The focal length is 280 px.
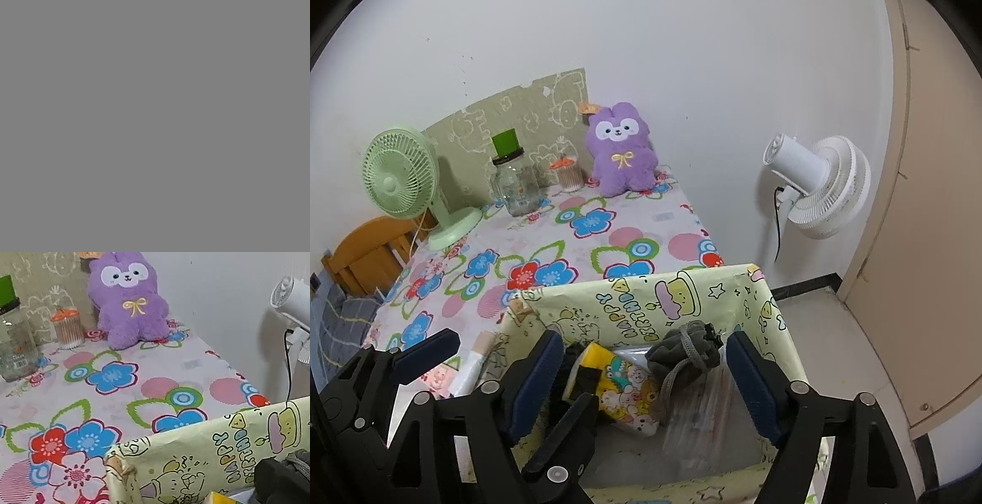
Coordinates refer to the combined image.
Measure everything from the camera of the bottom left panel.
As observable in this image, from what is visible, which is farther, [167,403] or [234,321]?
[234,321]

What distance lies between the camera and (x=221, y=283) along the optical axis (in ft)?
2.226

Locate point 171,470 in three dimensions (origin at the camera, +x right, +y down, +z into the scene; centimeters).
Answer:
(1.1, 6.3, 18.5)

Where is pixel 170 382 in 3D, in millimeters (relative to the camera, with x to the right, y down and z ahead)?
(22, 7, 405)

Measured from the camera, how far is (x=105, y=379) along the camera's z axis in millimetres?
433

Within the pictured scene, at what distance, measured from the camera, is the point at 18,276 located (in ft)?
1.712

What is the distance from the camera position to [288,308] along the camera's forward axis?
1.929ft

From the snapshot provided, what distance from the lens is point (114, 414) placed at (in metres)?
0.358

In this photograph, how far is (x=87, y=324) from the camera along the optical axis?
2.057ft

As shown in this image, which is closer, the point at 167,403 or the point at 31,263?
the point at 167,403

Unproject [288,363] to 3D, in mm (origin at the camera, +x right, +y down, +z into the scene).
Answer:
(334, -48, 663)

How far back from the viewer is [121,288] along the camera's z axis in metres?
0.502

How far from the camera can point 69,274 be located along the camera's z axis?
561 mm

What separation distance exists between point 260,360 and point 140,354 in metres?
0.501

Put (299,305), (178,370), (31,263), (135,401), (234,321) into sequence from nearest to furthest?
(135,401), (178,370), (31,263), (299,305), (234,321)

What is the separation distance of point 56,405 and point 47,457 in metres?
0.104

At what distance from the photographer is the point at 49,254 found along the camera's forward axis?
0.525 metres

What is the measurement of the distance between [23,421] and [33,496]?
0.142 metres

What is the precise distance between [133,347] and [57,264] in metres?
0.254

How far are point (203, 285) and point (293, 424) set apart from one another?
0.545 m

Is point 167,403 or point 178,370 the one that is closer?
point 167,403

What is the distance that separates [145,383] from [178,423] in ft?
0.335

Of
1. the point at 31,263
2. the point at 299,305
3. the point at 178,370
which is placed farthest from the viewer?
the point at 299,305
